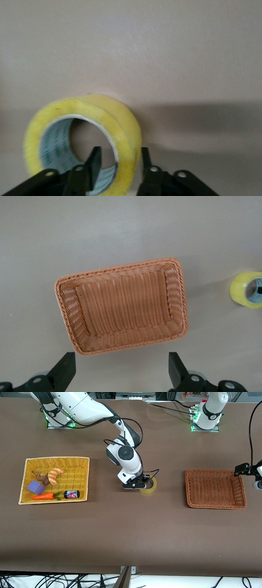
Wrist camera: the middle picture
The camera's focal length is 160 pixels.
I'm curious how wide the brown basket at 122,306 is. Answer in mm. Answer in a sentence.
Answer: Width-wise, the brown basket at 122,306 comes in at 241 mm.
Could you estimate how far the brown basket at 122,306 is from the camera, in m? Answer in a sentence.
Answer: The brown basket at 122,306 sits 0.496 m from the camera.
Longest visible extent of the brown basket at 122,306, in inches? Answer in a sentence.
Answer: The length of the brown basket at 122,306 is about 13.4 in.
